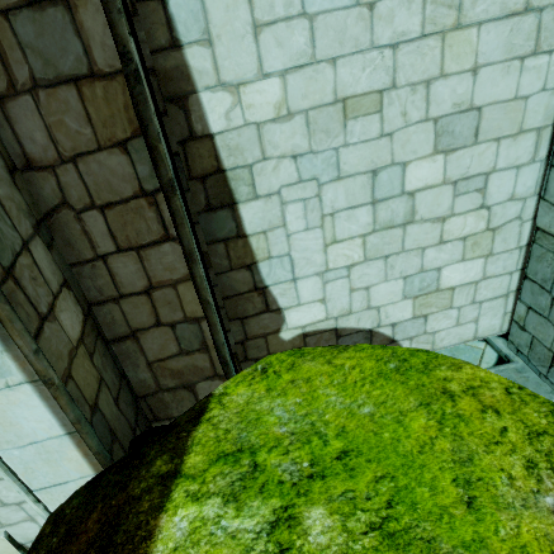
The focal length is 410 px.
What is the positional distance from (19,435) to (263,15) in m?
3.48

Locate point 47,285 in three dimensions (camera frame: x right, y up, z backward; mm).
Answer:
(-1568, -65, -2660)

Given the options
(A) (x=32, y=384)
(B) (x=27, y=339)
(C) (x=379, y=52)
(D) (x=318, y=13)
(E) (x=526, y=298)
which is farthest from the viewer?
(E) (x=526, y=298)

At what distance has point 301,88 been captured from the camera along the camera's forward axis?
11.5ft

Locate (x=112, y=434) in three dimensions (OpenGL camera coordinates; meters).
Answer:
(-1.30, -1.24, -3.05)

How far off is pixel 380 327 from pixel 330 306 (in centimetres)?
80

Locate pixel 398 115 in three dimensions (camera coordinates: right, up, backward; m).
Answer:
(1.08, 1.44, -3.80)

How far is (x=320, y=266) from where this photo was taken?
175 inches

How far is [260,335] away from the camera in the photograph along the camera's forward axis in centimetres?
474

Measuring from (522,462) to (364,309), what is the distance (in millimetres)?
3528

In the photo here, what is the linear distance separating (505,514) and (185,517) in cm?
98

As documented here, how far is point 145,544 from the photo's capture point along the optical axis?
1.21 meters

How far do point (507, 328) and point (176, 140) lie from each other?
4.82 meters

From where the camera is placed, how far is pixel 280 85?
3.45 metres

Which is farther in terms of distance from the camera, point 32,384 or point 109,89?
point 109,89

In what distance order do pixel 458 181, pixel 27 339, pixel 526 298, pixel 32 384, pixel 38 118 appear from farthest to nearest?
pixel 526 298, pixel 458 181, pixel 38 118, pixel 32 384, pixel 27 339

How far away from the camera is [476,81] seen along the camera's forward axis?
12.5 feet

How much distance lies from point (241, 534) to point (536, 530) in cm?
86

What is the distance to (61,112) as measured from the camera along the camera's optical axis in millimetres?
2566

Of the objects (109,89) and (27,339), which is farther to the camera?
(109,89)

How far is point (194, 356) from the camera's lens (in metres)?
3.80

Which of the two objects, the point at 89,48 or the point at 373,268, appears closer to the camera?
the point at 89,48

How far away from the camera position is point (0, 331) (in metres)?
2.13
